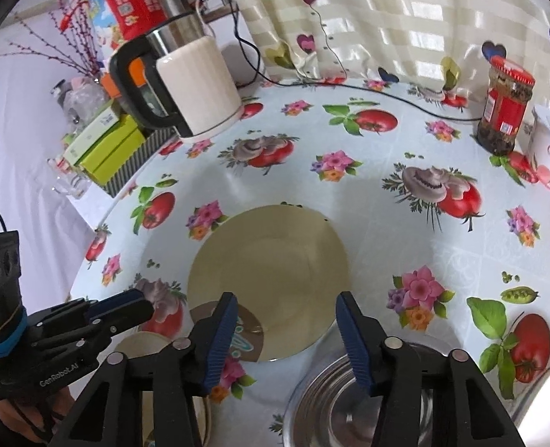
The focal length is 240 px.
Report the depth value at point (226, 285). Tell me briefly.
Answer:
Relative to the camera, point (226, 285) sits at a depth of 21.2cm.
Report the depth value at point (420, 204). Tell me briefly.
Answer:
Relative to the camera, point (420, 204) sits at a depth of 20.9cm.
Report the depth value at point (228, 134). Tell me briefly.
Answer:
Relative to the camera, point (228, 134) sits at a depth of 38.7cm.
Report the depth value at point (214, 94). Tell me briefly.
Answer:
Relative to the camera, point (214, 94) sits at a depth of 35.4cm.
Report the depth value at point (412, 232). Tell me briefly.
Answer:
Relative to the camera, point (412, 232) sits at a depth of 19.5cm.
